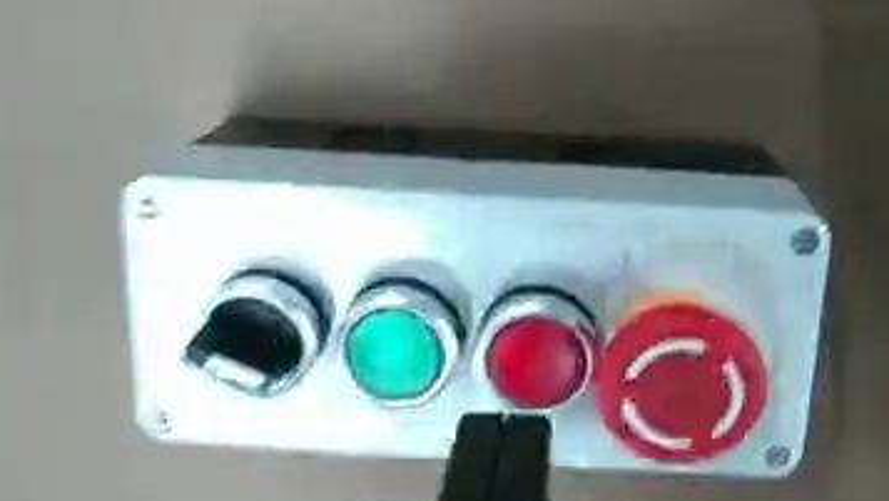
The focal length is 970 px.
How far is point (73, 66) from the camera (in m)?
0.289
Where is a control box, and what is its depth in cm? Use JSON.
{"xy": [347, 290], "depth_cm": 23.3}
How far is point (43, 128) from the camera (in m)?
0.294
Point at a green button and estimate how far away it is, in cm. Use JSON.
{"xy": [392, 350], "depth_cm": 22.4}
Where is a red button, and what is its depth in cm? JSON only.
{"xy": [681, 382], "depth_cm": 21.5}
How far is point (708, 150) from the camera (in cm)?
29.0
